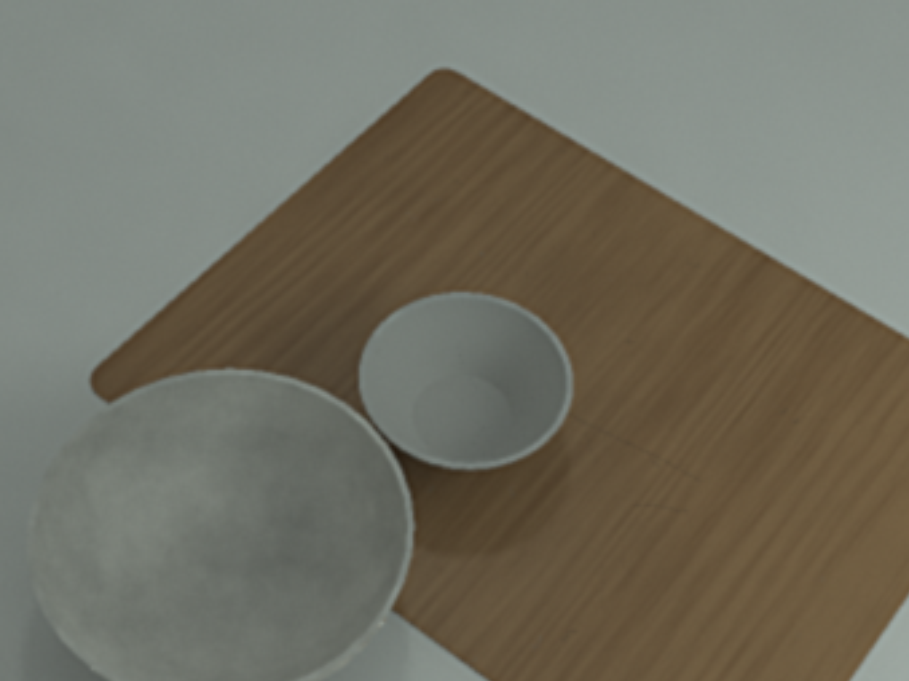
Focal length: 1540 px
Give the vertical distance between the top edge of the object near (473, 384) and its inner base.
1.4 in
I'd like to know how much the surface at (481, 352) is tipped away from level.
51°
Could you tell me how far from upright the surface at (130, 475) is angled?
42°
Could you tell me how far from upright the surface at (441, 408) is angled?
90°
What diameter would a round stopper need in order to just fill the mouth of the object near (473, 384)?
4.1 in
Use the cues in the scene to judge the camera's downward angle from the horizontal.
53°
